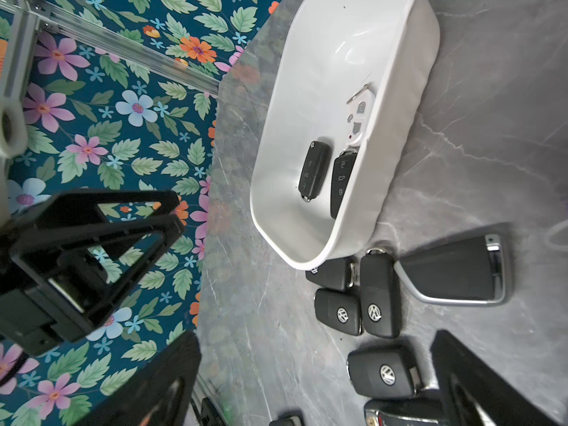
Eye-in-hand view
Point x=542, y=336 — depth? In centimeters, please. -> 12.2 cm
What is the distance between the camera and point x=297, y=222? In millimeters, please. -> 272 mm
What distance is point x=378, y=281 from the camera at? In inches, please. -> 7.7 in
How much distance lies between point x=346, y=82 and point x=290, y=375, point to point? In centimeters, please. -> 33.7 cm
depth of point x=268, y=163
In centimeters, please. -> 27.9 cm
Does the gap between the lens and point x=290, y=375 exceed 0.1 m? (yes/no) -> Yes
